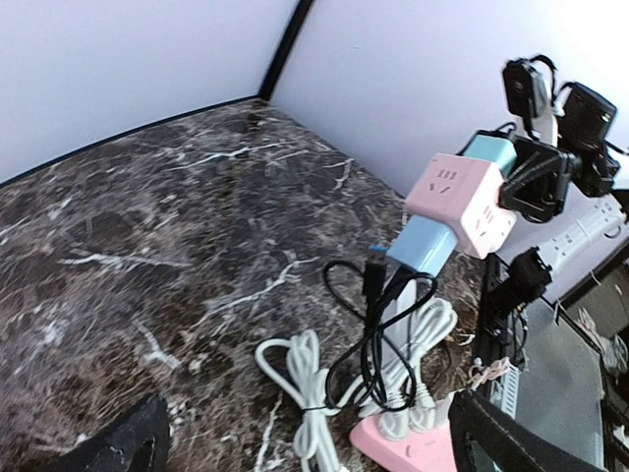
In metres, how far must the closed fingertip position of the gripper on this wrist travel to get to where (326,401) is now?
0.256

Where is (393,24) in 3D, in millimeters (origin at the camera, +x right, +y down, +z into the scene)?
(203, -493, 657)

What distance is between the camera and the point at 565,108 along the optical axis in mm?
271

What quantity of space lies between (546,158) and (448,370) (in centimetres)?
35.5

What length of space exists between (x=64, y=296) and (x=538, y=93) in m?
0.516

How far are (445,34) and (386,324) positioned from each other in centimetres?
68.3

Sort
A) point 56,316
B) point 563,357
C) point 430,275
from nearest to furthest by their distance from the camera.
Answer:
point 430,275 < point 56,316 < point 563,357

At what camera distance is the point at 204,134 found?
615 millimetres

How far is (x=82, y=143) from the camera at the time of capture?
0.473 m

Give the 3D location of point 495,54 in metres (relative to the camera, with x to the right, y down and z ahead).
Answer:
(0.415, -0.399, 0.583)

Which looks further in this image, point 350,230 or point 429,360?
point 350,230

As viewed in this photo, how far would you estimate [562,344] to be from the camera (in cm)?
65.4

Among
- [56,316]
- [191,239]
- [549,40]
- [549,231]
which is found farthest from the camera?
[549,231]

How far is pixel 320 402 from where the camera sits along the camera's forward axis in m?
0.310

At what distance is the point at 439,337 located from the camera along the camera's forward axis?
371mm

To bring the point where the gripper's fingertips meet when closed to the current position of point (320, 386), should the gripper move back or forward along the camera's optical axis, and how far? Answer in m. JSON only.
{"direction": "forward", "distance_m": 0.223}

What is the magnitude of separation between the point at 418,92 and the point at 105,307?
2.458ft

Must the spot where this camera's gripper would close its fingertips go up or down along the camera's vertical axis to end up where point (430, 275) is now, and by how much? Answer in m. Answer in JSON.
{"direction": "up", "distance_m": 0.026}

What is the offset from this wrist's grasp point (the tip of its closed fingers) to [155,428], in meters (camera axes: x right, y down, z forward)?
(-0.044, -0.001, -0.016)

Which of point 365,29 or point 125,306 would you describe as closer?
point 125,306

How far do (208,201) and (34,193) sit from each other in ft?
0.877

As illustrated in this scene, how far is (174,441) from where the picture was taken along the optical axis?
0.262 metres

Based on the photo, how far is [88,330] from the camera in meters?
0.294

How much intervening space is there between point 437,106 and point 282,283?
0.561 m

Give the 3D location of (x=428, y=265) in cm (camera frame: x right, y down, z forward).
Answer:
(8.8, 2.1, 23.1)

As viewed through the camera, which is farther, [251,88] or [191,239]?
[251,88]

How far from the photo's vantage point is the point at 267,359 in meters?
0.365
